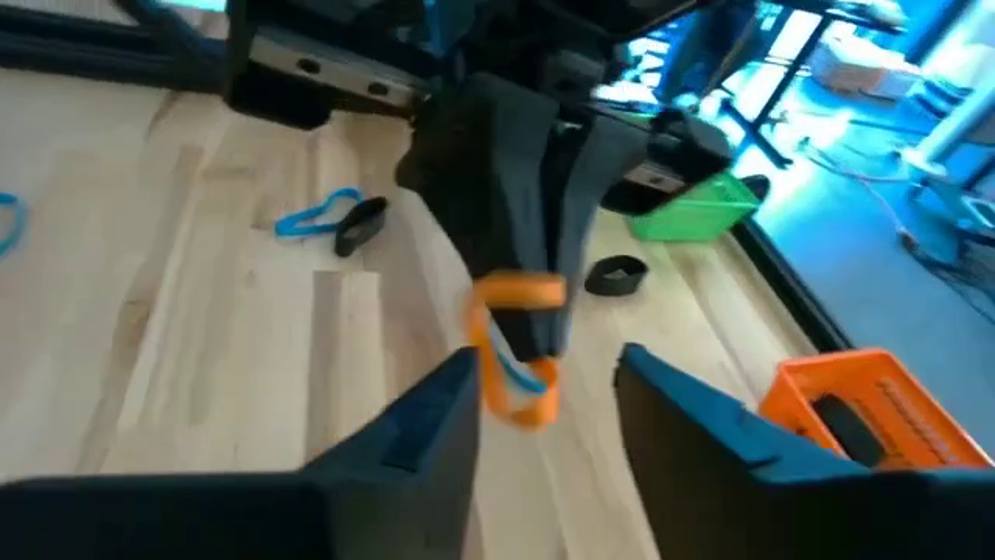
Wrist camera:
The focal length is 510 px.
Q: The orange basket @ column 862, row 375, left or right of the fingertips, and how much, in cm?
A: right: 24.6
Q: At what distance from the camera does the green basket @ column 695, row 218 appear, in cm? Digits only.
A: 46.2
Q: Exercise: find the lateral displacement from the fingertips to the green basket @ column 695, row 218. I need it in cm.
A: right: 16.1
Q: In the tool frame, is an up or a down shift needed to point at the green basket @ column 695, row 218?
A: down
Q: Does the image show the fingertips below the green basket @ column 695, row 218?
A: yes
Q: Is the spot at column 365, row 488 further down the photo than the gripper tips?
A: yes
